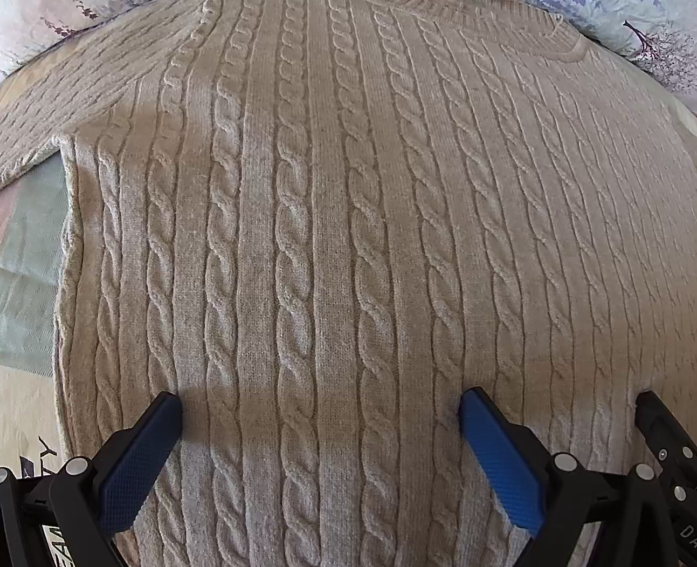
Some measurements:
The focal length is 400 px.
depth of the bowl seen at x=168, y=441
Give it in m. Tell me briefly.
This image doesn't seem to have a bowl in it.
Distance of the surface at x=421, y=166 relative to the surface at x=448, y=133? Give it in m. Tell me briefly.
Best guess: 0.023 m.
